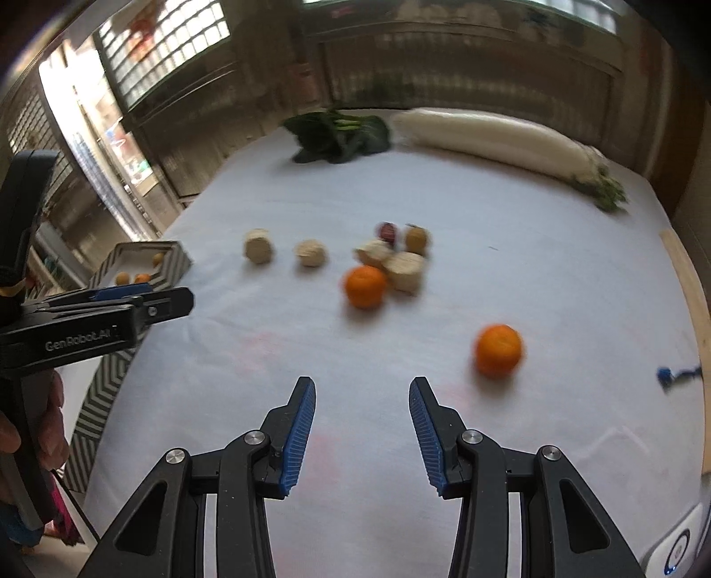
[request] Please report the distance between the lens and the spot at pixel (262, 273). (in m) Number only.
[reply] 0.249
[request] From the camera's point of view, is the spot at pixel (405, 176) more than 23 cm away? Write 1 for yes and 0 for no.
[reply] 1
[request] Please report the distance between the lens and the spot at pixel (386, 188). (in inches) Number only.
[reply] 11.4
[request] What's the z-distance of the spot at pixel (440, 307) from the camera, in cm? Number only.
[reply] 19.6
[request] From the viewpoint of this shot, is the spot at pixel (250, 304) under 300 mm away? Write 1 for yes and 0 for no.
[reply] 1
